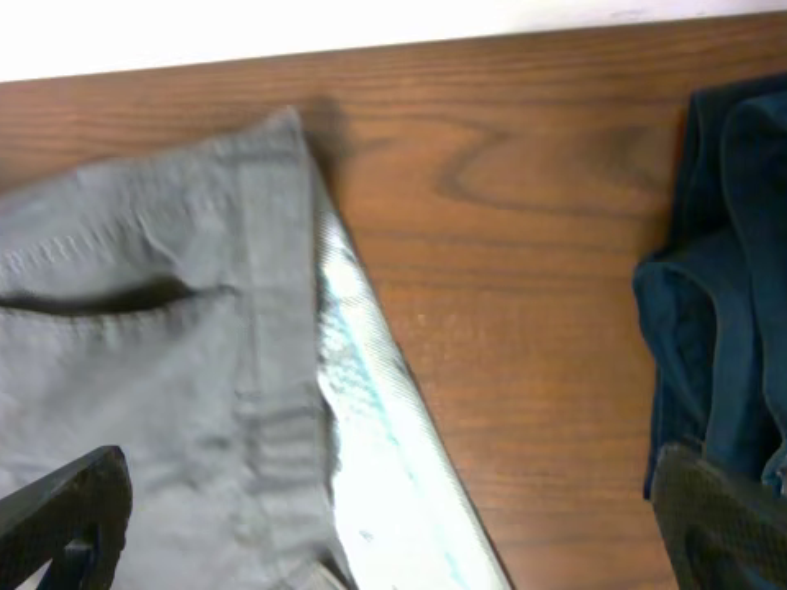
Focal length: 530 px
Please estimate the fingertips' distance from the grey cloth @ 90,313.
Around 33.8 centimetres.
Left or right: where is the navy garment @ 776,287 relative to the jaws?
Right.
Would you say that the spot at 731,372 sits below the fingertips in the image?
No.
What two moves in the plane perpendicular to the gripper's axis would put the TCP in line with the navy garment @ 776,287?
16.7 centimetres right / 2.1 centimetres down.
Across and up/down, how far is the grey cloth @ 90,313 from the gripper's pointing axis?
20.5 centimetres left / 9.4 centimetres down.
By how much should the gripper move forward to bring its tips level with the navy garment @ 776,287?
Around 13.6 centimetres.
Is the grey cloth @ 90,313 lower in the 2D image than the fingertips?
No.
